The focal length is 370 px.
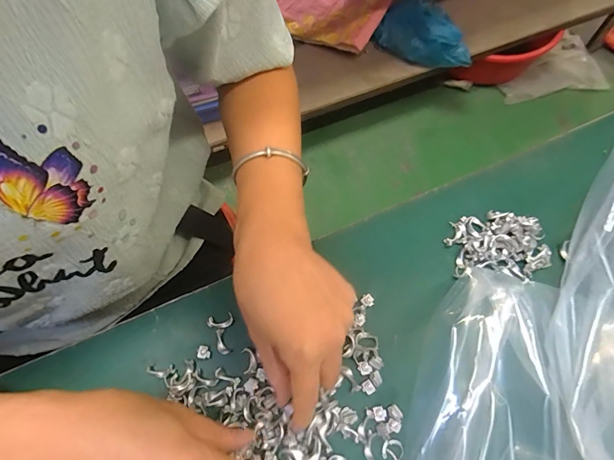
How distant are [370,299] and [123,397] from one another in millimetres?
177

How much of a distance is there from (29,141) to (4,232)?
1.88 inches

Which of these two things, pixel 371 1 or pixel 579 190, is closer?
pixel 579 190

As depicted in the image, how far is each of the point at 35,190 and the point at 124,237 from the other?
0.078 meters

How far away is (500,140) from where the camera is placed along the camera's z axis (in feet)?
3.931

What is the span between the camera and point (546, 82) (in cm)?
123.4

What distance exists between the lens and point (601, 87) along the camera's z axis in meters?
1.211

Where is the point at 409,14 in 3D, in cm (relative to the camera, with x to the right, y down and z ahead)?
(28.3, -59.3, 101.7)

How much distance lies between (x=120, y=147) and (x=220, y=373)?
0.550ft

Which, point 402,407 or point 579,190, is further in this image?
point 579,190

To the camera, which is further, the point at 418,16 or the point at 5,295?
the point at 418,16

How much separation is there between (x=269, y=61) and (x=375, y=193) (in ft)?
2.743

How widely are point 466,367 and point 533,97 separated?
51.56 inches

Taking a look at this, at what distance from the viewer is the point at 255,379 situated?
266mm

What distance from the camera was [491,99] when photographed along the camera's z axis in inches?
48.67

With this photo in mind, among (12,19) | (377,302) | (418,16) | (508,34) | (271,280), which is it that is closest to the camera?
(12,19)

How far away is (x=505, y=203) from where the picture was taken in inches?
12.35

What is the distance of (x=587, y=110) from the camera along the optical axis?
116.5 cm

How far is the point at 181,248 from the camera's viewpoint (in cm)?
41.8

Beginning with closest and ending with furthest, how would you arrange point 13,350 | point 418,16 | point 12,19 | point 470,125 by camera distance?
point 12,19, point 13,350, point 418,16, point 470,125

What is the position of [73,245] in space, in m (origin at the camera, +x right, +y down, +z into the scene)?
(-0.136, 0.009, 0.214)

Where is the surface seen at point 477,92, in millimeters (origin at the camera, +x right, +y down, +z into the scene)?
(564, -457, 1229)

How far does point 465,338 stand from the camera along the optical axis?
22.0 cm
